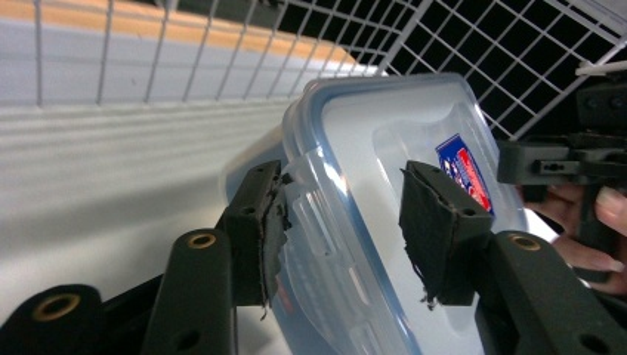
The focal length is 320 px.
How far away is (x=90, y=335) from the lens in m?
0.05

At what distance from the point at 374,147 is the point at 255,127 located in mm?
134

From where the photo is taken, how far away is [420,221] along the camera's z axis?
8.5 cm

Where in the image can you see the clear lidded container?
(385, 148)

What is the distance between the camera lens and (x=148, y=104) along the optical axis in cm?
19.8

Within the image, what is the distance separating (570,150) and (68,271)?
0.893ft

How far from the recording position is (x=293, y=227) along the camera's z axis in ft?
0.31

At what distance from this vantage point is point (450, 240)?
0.07m

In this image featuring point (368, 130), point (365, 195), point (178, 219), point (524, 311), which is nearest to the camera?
point (524, 311)

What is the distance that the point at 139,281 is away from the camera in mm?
127

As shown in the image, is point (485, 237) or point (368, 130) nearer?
point (485, 237)

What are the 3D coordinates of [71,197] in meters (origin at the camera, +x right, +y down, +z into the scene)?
(-0.103, 0.009, 0.136)

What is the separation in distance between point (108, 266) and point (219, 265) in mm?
91

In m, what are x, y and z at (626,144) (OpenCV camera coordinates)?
(0.201, -0.021, 0.204)

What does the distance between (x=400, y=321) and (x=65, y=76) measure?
0.21m

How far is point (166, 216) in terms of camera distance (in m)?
0.15

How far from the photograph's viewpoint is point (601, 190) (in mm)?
200

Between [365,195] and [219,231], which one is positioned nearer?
[219,231]
